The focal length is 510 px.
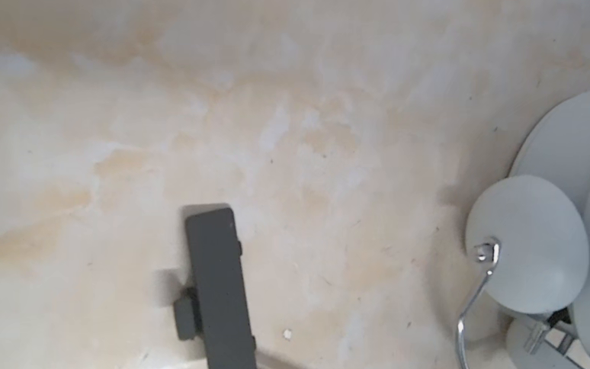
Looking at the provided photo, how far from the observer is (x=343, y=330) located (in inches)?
7.57

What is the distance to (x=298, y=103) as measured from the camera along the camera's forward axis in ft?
0.537

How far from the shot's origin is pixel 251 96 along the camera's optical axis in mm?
155

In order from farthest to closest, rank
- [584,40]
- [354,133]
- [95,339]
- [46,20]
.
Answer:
[584,40], [354,133], [95,339], [46,20]

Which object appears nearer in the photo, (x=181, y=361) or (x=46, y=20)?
(x=46, y=20)

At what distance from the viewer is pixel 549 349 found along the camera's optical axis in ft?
0.709

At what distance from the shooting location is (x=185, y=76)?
0.142m

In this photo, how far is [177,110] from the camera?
0.469ft

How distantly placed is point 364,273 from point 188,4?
0.108 metres

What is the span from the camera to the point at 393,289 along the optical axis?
0.663 feet

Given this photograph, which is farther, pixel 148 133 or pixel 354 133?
pixel 354 133

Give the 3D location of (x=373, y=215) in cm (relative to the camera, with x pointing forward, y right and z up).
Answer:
(18.9, 2.8, -1.1)

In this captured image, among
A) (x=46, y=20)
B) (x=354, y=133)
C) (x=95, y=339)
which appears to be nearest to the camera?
(x=46, y=20)

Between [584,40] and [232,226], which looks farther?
[584,40]

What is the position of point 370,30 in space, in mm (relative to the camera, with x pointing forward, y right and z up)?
(174, 24, 47)

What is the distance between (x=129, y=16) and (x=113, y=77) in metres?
0.015

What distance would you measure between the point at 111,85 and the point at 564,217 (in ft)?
0.518

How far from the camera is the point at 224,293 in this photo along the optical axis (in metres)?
0.156

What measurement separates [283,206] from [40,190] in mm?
74

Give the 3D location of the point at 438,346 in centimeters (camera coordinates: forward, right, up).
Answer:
(22.3, 6.0, -6.5)

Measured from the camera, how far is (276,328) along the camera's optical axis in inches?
6.92

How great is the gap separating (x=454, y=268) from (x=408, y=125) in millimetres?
65
